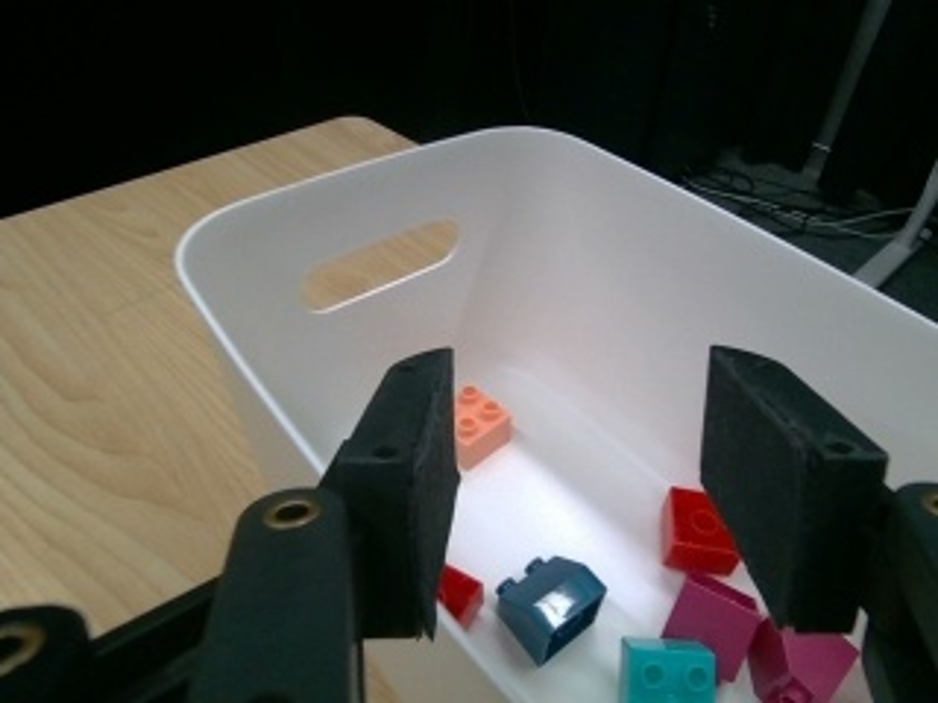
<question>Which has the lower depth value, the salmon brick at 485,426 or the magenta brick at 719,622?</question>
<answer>The magenta brick.</answer>
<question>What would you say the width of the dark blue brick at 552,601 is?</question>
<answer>4.0 cm.</answer>
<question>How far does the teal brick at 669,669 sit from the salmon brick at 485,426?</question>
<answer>13.9 cm.</answer>
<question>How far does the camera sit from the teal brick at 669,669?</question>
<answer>22.9 cm.</answer>
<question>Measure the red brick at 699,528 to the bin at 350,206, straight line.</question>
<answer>20.3 cm.</answer>
